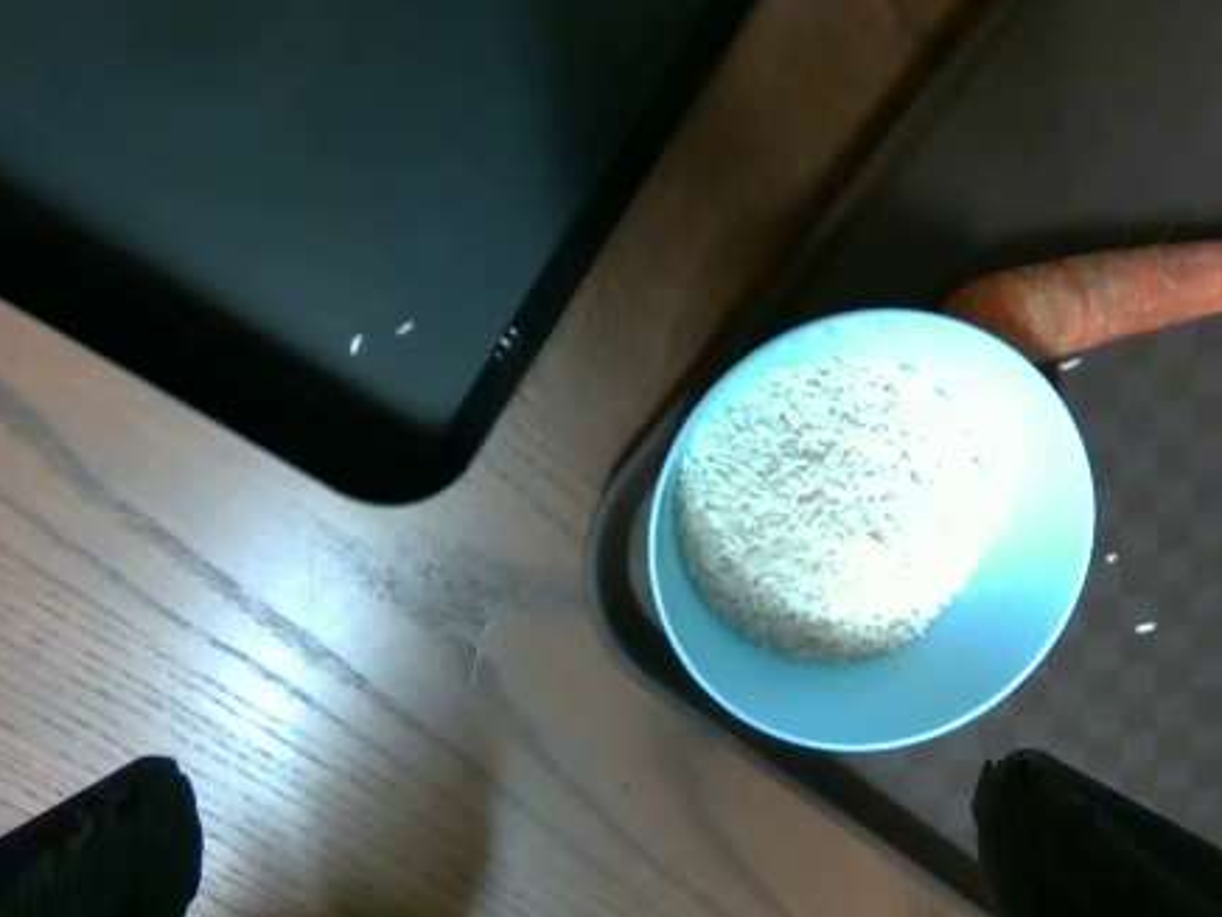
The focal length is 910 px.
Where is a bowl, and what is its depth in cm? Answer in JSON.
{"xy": [884, 702], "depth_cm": 26.4}
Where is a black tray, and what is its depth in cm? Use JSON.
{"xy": [1156, 105], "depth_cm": 26.6}
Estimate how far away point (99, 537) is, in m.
0.276
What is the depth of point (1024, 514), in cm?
26.3
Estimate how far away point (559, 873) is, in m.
0.308
